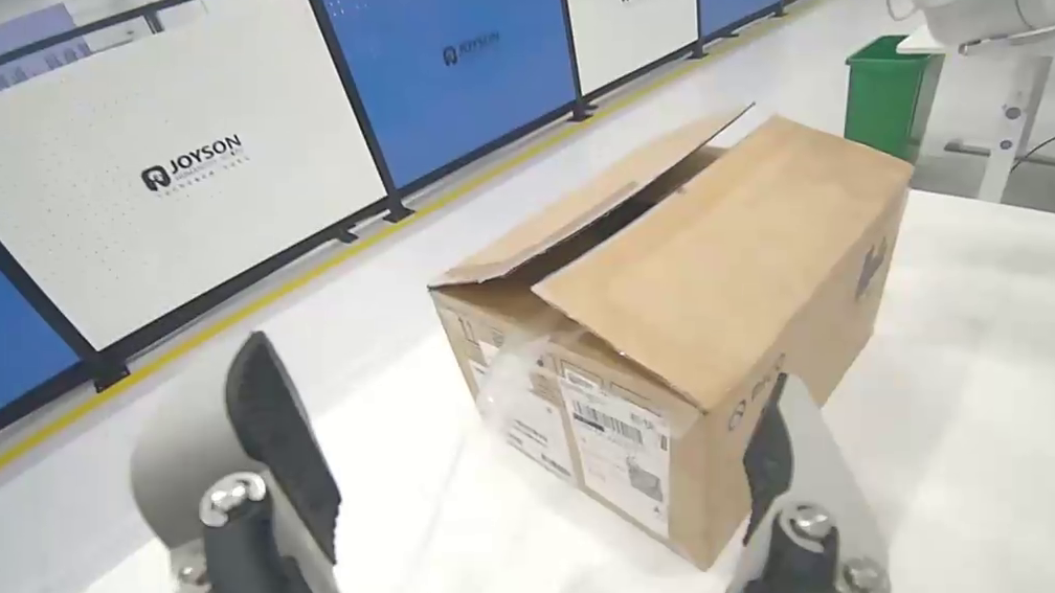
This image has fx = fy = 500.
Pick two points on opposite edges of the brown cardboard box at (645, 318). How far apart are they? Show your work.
Physical size ~ 34.6 cm
Opposite edges: (544, 465), (783, 119)
Size in pixels = sqrt((783 - 544)**2 + (465 - 119)**2) = 421 px
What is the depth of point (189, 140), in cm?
193.4
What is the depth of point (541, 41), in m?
2.880
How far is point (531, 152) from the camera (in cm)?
303.8
